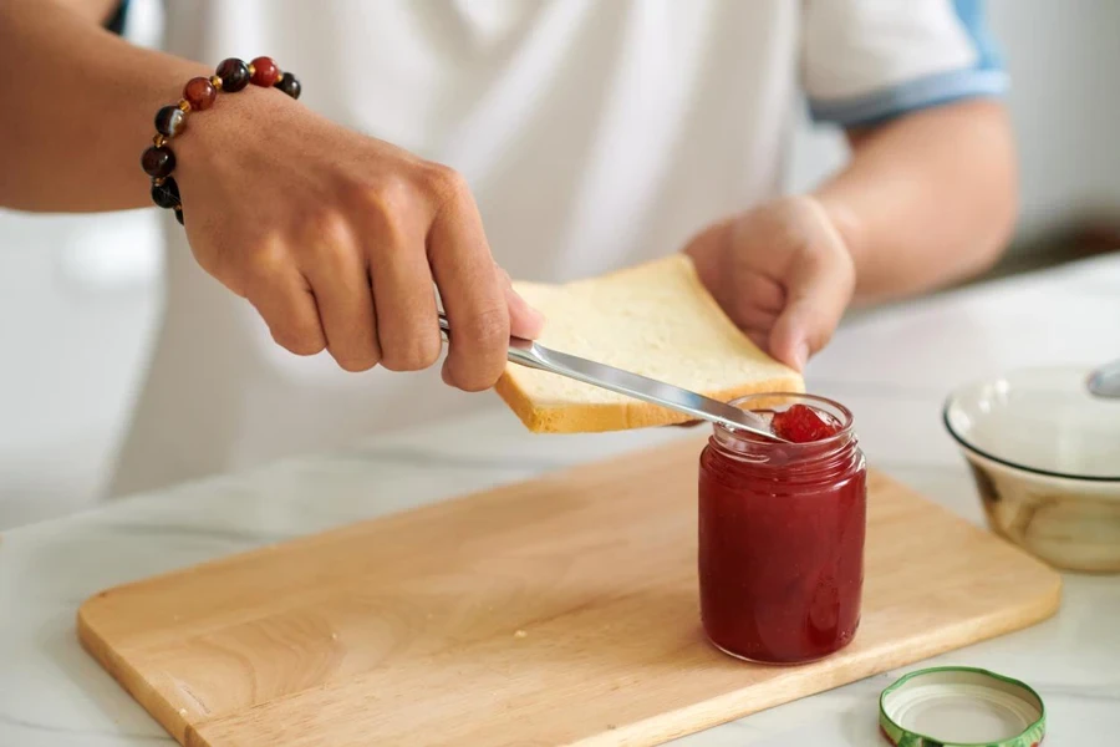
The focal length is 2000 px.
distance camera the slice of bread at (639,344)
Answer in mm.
roughly 864 mm
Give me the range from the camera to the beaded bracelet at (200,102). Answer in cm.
roughly 73.1 cm
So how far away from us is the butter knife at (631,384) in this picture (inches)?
roughly 30.1 in
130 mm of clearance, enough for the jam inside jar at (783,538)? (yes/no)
yes
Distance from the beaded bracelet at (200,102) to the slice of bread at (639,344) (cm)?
roughly 23.0 cm
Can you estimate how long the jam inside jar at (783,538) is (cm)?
roughly 9.8 cm
